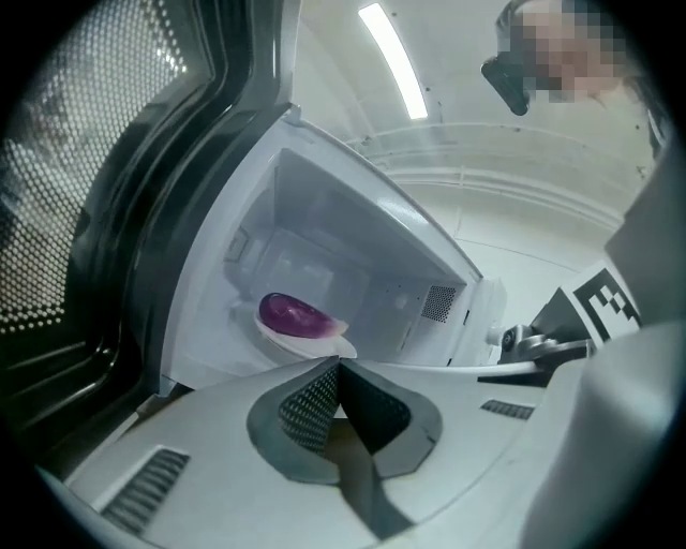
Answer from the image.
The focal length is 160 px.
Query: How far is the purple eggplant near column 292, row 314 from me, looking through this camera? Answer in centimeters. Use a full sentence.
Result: The camera is separated from the purple eggplant near column 292, row 314 by 17.4 centimeters.
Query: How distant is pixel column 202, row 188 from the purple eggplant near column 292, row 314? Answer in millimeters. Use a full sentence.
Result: The distance from the purple eggplant near column 292, row 314 to pixel column 202, row 188 is 145 millimeters.
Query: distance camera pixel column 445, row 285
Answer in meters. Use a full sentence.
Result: The camera is separated from pixel column 445, row 285 by 0.232 meters.
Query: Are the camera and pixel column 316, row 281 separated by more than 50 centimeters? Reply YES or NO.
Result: NO
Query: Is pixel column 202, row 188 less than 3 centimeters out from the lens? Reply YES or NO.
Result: NO
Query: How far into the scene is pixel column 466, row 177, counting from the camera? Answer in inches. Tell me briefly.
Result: The depth of pixel column 466, row 177 is 60.6 inches.
